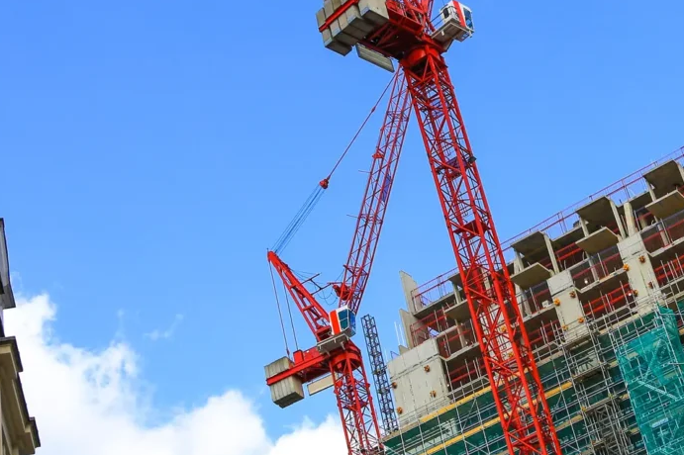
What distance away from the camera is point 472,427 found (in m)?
80.3

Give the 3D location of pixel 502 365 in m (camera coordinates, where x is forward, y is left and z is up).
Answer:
(73.50, -8.34, -7.15)

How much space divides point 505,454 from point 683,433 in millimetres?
11660

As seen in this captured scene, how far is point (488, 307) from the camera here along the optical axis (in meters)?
75.4

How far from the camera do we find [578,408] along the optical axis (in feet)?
254

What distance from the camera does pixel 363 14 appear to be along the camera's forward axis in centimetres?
7510

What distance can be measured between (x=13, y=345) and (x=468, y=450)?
5457 cm

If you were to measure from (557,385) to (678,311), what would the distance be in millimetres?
8218

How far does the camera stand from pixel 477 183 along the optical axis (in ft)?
255

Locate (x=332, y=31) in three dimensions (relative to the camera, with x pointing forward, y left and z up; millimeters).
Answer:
(75880, 526, 10605)

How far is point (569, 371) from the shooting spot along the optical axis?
77953 millimetres

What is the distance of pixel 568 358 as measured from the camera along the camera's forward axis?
3077 inches

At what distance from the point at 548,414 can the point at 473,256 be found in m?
9.83

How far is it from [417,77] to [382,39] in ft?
9.74

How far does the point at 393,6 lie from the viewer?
3091 inches

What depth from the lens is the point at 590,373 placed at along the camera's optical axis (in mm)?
76332

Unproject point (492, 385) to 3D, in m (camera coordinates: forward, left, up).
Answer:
(72.40, -7.71, -8.04)
